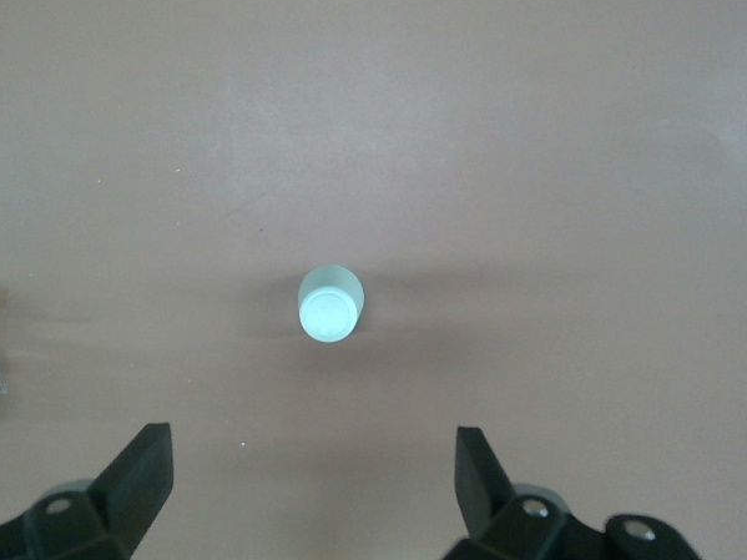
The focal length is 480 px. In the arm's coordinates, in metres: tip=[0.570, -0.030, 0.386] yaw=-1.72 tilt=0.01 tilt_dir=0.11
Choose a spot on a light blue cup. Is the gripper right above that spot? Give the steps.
Light blue cup: pixel (329, 292)
Where the gripper would land: (337, 291)
Error right in the image ~ -0.007 m
Error up in the image ~ -0.001 m
Image right, in the arm's axes = (cos(yaw), sin(yaw)) = (cos(-1.72), sin(-1.72)) = (-0.149, -0.989)
Image up, in the arm's axes = (-sin(yaw), cos(yaw)) = (0.989, -0.149)
Move = error right * image right + error up * image up = -0.007 * (-0.149, -0.989) + (-0.001) * (0.989, -0.149) = (0.000, 0.007) m
New position = tip + move = (0.570, -0.030) + (0.000, 0.007) = (0.570, -0.023) m
Length of the move = sqrt(0.000**2 + 0.007**2) = 0.007 m
Lined up (within 0.02 m)? 0.007 < 0.02, so yes
